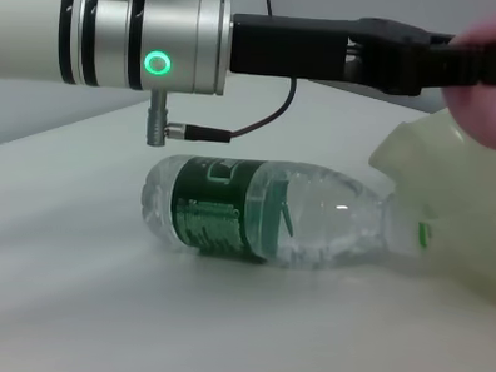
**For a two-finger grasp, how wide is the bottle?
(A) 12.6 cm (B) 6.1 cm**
B

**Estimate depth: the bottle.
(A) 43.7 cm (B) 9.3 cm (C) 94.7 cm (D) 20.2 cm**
A

